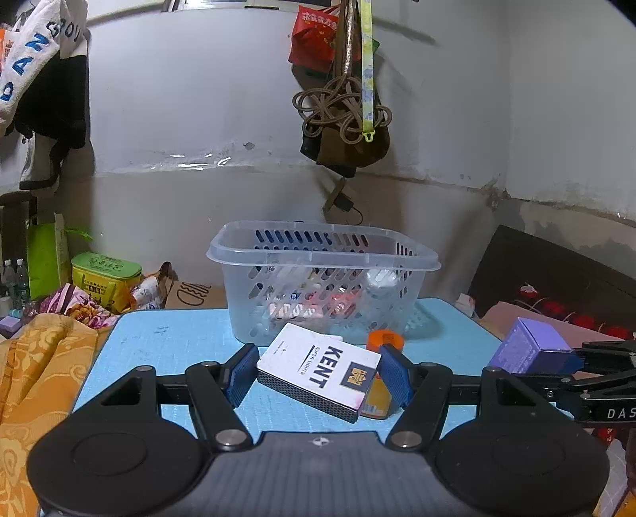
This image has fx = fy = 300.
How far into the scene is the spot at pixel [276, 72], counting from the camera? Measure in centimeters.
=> 86 cm
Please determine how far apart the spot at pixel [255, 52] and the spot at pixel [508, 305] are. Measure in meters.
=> 1.28 m
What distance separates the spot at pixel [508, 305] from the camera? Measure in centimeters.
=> 89 cm
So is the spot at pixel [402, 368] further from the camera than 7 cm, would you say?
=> Yep
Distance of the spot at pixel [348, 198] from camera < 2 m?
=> Yep
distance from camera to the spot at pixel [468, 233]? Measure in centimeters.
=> 124 cm
